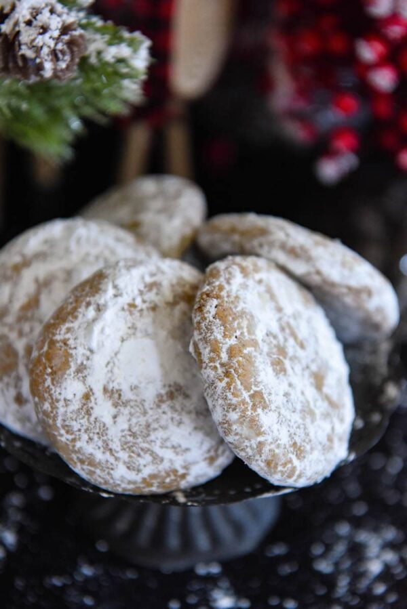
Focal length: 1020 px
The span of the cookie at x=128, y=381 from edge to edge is 0.061 metres.
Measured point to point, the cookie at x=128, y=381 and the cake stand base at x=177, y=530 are 0.081 metres apart.
